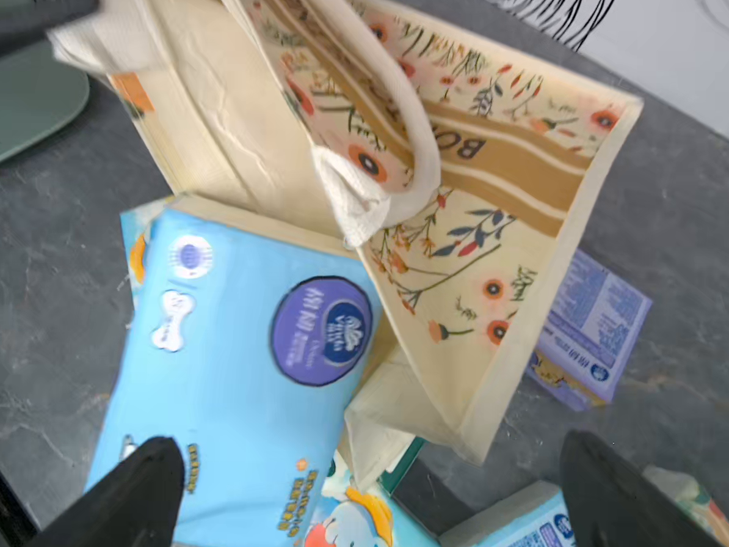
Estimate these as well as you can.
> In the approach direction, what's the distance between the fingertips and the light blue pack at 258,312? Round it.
7 cm.
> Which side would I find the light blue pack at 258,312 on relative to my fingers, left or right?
Hmm, left.
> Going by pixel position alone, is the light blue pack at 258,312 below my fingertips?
No.
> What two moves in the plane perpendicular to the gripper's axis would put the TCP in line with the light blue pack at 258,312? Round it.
Shift 5 cm to the left and 2 cm down.
